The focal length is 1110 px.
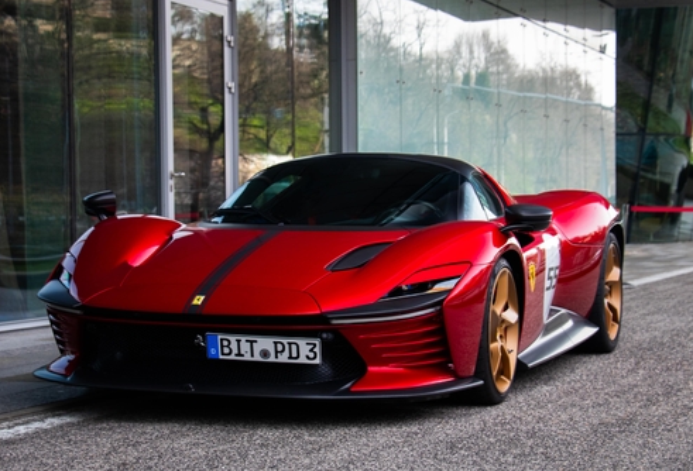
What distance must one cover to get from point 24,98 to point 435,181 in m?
4.65

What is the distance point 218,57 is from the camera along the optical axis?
11.4 metres

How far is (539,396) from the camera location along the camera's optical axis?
17.2 ft

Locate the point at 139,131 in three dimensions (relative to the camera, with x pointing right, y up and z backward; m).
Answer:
(-1.93, 0.96, -10.29)

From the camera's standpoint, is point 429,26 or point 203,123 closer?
point 203,123

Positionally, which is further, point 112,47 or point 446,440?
point 112,47

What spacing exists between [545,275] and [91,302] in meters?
2.46

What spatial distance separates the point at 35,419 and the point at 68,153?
205 inches

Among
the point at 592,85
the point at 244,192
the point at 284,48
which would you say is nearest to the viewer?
the point at 244,192

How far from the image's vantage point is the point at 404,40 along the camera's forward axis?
14.5m

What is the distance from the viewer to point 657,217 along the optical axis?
1245 inches

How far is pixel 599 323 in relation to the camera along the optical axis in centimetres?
668

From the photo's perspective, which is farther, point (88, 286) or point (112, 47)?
point (112, 47)

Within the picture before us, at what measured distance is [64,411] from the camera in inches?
187

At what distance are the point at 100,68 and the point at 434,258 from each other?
6.01 meters

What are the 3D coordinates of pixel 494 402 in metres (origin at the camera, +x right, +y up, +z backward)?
(0.65, -0.74, -4.86)

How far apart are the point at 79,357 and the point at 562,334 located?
2744 mm

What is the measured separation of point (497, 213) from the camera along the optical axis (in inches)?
228

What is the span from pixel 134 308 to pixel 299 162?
1776 millimetres

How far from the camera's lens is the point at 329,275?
451cm

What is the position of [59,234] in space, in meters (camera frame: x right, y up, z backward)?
(-2.43, 0.01, -9.36)

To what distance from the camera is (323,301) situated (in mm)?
4308

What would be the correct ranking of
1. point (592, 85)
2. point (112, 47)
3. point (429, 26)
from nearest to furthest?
point (112, 47), point (429, 26), point (592, 85)
